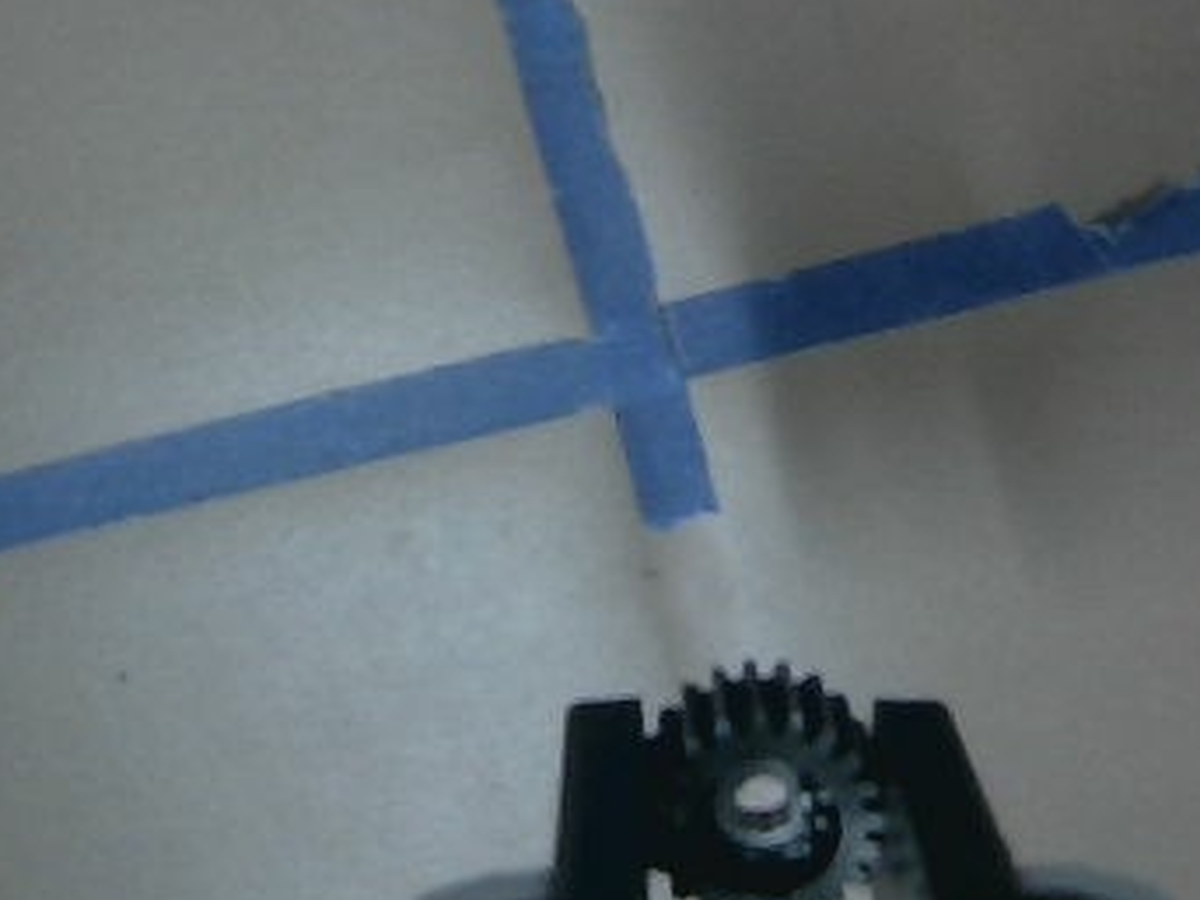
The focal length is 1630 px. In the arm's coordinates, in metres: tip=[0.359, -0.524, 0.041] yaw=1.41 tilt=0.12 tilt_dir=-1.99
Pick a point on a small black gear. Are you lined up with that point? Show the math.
Small black gear: at (774, 821)
Spot straight below the gripper: (757, 807)
Error right in the image ≈ 0.002 m
Error up in the image ≈ 0.002 m
Image right, in the arm's axes = (cos(yaw), sin(yaw)) = (cos(1.41), sin(1.41)) = (0.160, 0.987)
Image up, in the arm's axes = (-sin(yaw), cos(yaw)) = (-0.987, 0.160)
Move = error right * image right + error up * image up = 0.002 * (0.160, 0.987) + 0.002 * (-0.987, 0.160) = (-0.002, 0.002) m
Goal = tip + move = (0.359, -0.524) + (-0.002, 0.002) = (0.357, -0.522) m
Length of the move = sqrt((-0.002)^2 + 0.002^2) = 0.003 m
Lined up (within 0.02 m)? 0.003 < 0.02, so yes
